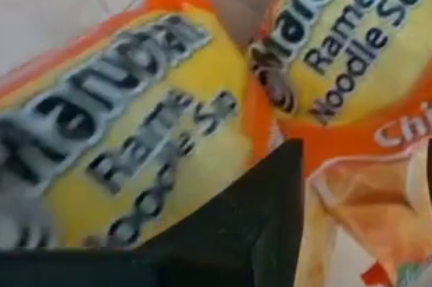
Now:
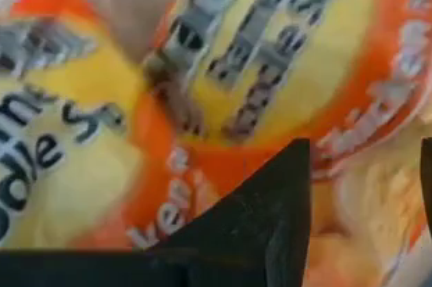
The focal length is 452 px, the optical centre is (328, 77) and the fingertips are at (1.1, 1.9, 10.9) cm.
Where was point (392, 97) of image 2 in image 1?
out of view
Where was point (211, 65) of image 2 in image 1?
[308, 54]
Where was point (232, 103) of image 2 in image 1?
[322, 87]
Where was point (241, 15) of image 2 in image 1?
[335, 15]
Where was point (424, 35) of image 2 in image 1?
out of view
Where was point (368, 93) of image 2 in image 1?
out of view
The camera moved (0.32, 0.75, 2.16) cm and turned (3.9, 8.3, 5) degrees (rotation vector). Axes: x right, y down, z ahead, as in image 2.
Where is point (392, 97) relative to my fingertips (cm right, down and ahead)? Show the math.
In image 1: out of view, so can't triangulate
Estimated depth ≈ 10.6 cm
Right of the camera = (x - centre x) · depth / focal length = (392 - 328) · 10.6 / 452 = 1.5 cm
Down from the camera = (y - centre y) · depth / focal length = (97 - 77) · 10.6 / 452 = 0.5 cm
Offset = (right, down, depth) - fingertips = (1.5, 0.5, 10.6) - (1.1, 1.9, 10.9) = (0.4, -1.4, -0.3) cm
If I closed now, would that point be between the fingertips? maybe
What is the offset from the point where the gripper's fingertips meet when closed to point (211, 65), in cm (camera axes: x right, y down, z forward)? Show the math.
In image 1: (308, 54)
Lens distortion: small
Without the rotation = (308, 54) rotated by (-3.9, -8.3, -5) degrees = (241, 89)
Parallax in x = 241 - 211 = 30 px
Pixels from centre = 241 - 328 = -87 px
Depth = (focal length · move right - pixels from centre · move ahead) / parallax = (452 · 0.32 - (-87) · 2.16) / 30 = (144.64 - (-187.92)) / 30 = 332.56 / 30 = 11.1 cm
Right of the camera = (x - centre x) · depth / focal length = (211 - 328) · 11.1 / 452 = -2.9 cm
Down from the camera = (y - centre y) · depth / focal length = (65 - 77) · 11.1 / 452 = -0.3 cm
Offset = (right, down, depth) - fingertips = (-2.9, -0.3, 11.1) - (1.1, 1.9, 10.9) = (-4.0, -2.2, 0.2) cm
If I closed now, would that point be between the fingertips? no
